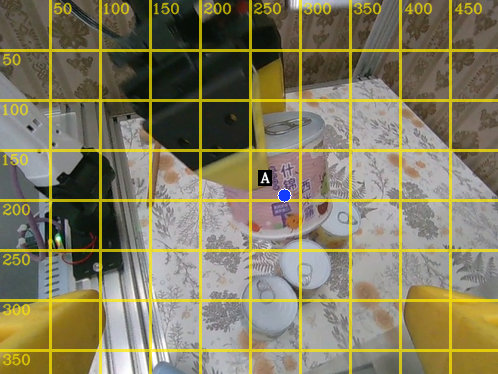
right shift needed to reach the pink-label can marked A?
yes
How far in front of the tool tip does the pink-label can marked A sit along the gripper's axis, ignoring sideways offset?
0.093 metres along the approach axis.
